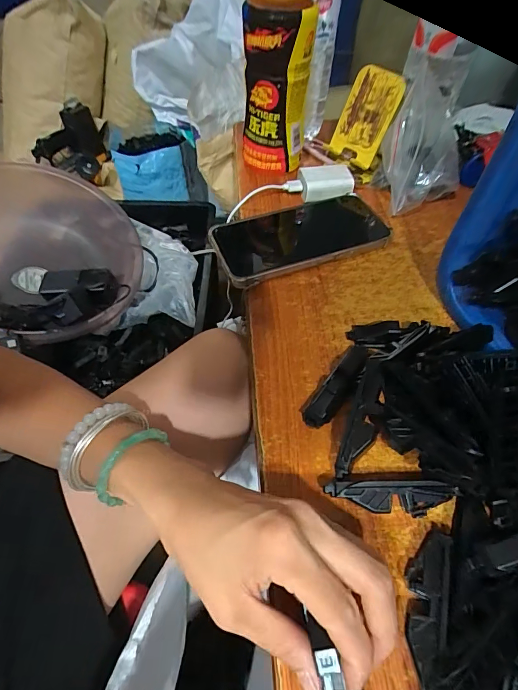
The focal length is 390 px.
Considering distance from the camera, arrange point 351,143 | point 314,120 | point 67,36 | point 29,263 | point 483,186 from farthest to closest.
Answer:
1. point 67,36
2. point 29,263
3. point 314,120
4. point 351,143
5. point 483,186

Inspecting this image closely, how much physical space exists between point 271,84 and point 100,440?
1.158 feet

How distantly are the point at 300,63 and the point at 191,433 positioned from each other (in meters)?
0.355

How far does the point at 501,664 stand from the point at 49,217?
0.966 m

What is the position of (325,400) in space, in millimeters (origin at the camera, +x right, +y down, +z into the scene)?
(45, 38, 264)

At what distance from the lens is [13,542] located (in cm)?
30.2

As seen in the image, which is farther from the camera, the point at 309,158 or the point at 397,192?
the point at 309,158

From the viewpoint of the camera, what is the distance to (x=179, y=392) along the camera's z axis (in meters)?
0.318

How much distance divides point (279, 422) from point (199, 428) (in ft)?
0.249

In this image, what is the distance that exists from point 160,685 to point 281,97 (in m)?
0.553

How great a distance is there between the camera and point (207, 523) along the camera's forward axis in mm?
189

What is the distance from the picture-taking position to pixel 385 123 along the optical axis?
1.338ft

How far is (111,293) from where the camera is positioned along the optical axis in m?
0.713

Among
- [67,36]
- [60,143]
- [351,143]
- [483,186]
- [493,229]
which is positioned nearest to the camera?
[483,186]

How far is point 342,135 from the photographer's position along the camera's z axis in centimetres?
43.9

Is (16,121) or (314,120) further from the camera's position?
(16,121)

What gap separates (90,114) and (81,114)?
0.044 m

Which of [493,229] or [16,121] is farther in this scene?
[16,121]

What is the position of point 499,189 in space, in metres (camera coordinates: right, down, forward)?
(0.162, -0.104, 0.260)

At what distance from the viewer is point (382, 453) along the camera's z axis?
25.8 centimetres

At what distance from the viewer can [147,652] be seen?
0.330 meters

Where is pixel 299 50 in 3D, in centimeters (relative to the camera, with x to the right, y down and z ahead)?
(3.6, -26.5, 34.8)

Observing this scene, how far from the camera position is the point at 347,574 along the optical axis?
0.176 metres
